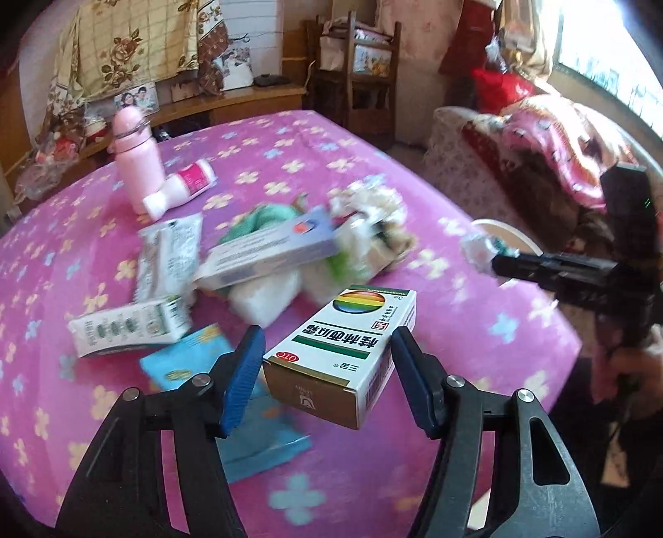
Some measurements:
- What is the depth value of the blue packet located at column 261, row 439? Reply in plain English.
- It's roughly 13.9 cm from the lens.
- distance from camera to the white medicine box located at column 344, row 356? Reply in plain English.
- It's roughly 10.7 cm from the lens.
- closer one? pixel column 424, row 79 / pixel column 202, row 206
Reply in plain English.
- The nearer one is pixel column 202, row 206.
- Which is closer to the camera if you compare pixel column 351, row 319 and pixel column 215, row 380? Reply in plain English.
- Pixel column 215, row 380 is closer to the camera.
- Pixel column 374, row 150 is further than pixel column 205, row 358 by how much? Reply in plain English.
- Around 31.5 cm, I think.
